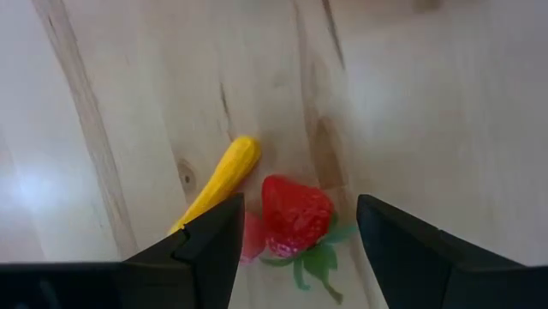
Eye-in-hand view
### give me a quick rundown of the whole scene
Looking down past two black gripper fingers at a pale wood surface. A red strawberry with green leaves sits between the fingers, with another pinkish-red item partly hidden beside it. A yellow stick-like object lies just to the left, partly behind the left finger.

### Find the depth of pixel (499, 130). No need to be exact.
12 centimeters.

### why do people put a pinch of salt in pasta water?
It seasons the pasta as it cooks so it doesn't taste bland.

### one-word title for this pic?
Gripping

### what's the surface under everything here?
It's a light wooden surface with visible grain and a few knots.

